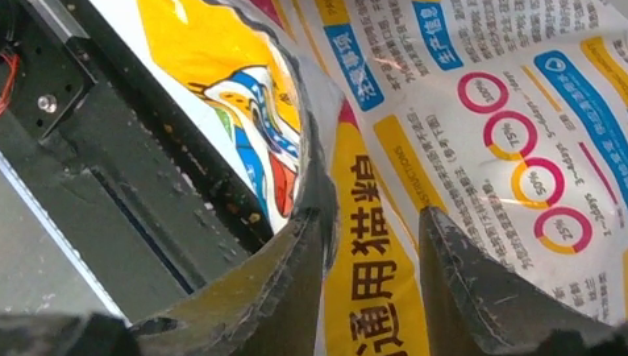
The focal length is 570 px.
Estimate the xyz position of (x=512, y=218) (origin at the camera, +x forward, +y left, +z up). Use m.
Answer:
(0.174, -0.063, -0.013)

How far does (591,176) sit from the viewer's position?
0.587 ft

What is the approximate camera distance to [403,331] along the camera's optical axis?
15.8cm

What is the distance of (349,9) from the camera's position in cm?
18.0

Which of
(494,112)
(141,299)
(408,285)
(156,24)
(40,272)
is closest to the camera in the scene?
(408,285)

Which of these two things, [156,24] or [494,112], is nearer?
[494,112]

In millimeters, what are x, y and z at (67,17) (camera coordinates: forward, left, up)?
(460, 193, 126)

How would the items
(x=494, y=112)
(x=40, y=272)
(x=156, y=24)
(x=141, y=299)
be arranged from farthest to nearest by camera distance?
(x=40, y=272) → (x=141, y=299) → (x=156, y=24) → (x=494, y=112)

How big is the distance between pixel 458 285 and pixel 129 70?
0.41 meters

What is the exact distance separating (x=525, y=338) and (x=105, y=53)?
448 mm

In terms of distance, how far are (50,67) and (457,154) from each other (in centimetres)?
38.6

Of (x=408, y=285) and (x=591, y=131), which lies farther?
(x=591, y=131)

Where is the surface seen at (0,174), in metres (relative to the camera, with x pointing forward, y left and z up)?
(0.500, 0.260, 0.003)

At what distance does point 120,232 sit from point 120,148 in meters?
0.07

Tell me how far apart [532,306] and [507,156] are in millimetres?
105

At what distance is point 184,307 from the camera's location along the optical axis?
0.09 metres

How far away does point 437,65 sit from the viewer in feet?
0.61

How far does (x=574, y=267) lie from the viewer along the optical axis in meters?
0.17

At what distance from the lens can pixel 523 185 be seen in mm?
175

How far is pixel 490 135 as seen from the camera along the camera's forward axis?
0.18m

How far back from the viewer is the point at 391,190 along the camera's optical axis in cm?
17.0

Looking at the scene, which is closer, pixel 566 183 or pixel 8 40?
pixel 566 183

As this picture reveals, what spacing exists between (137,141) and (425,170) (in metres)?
0.32
